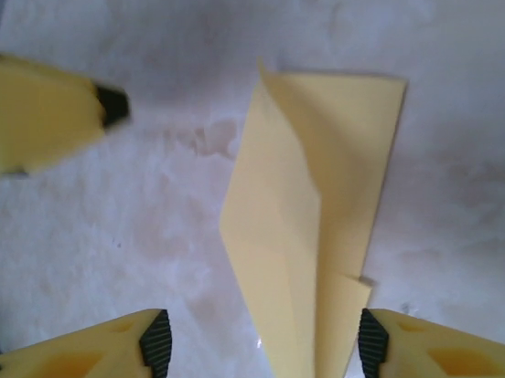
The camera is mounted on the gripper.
the paper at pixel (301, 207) sideways correction (centimeters; count right as positive) = 2.1
tool tip to the paper along axis (centimeters) = 11.1
